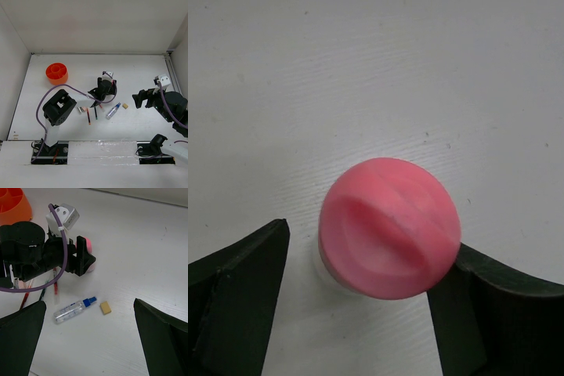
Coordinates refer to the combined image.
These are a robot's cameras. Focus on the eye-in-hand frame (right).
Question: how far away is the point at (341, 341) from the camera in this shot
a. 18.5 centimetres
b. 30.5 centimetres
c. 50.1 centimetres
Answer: a. 18.5 centimetres

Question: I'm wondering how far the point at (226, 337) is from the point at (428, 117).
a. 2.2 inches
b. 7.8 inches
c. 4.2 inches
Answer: b. 7.8 inches

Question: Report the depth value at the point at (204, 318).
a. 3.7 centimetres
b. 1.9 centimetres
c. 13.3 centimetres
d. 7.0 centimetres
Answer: d. 7.0 centimetres

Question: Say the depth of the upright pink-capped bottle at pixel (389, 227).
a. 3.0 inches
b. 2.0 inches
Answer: a. 3.0 inches

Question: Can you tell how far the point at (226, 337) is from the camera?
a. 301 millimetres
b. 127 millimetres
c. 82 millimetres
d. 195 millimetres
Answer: c. 82 millimetres

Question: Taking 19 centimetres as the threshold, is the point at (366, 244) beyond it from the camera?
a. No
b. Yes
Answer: a. No

